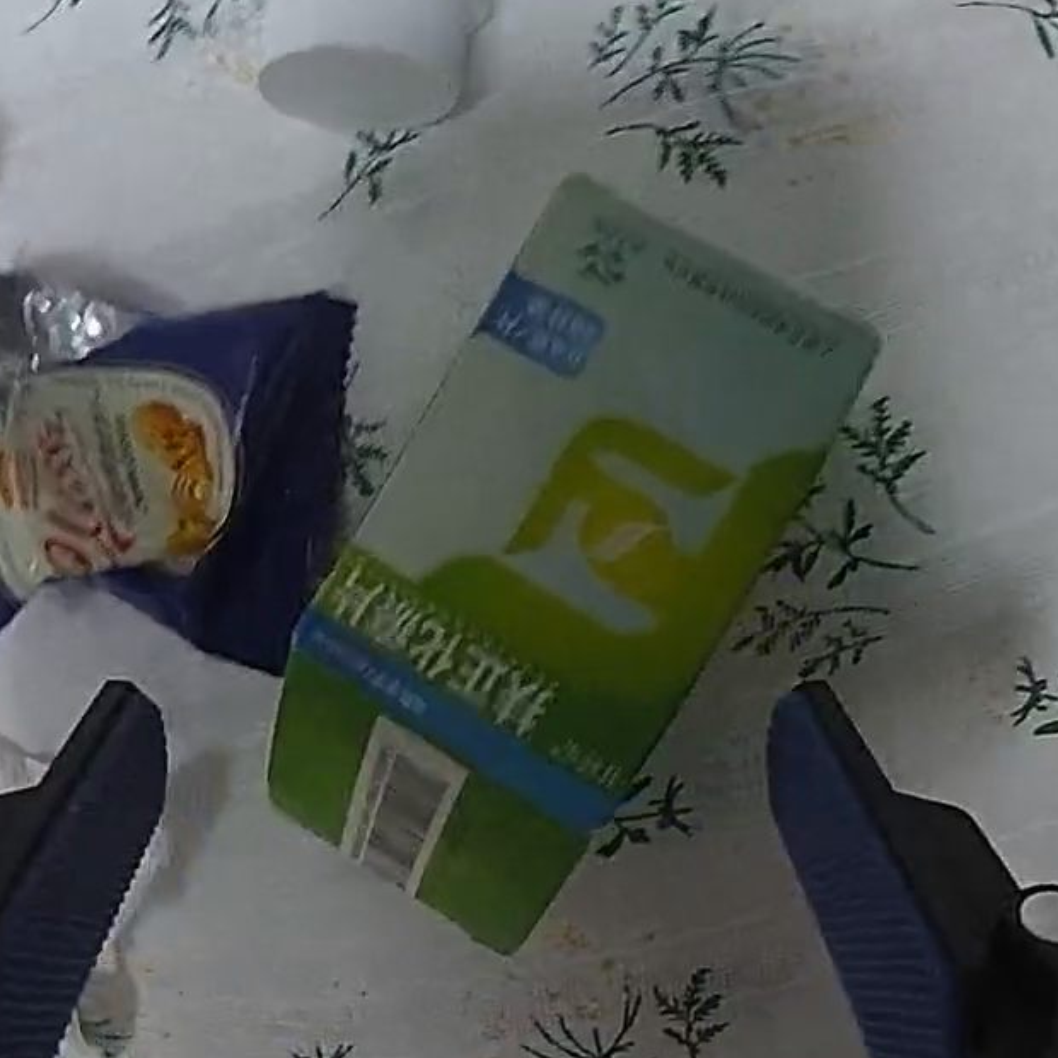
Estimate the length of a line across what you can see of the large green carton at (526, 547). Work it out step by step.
Physical span: about 4.0 cm
Endpoints: (392, 466), (711, 658)
Apparent span = sqrt((711 - 392)^2 + (658 - 466)^2) = 372 px
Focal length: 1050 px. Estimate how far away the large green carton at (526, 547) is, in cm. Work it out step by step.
Depth = focal length * physical span / apparent span = 1050 * 4.0 / 372 = 11.3 cm
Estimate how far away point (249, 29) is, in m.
0.212
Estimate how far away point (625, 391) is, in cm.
11.2
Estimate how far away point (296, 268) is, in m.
0.197
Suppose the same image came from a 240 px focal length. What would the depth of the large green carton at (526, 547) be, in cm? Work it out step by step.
Depth = focal length * physical span / apparent span = 240 * 4.0 / 372 = 2.6 cm
